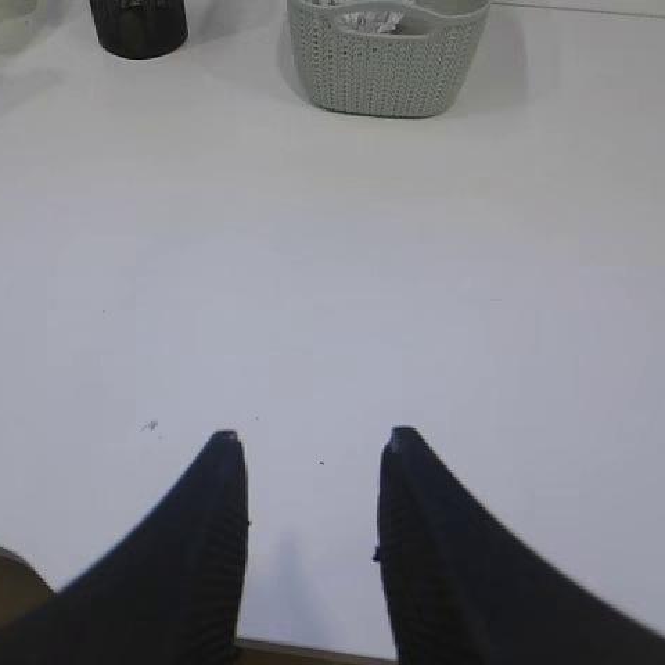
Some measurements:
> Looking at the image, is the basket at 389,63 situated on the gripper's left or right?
Right
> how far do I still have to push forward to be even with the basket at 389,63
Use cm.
Approx. 42.2 cm
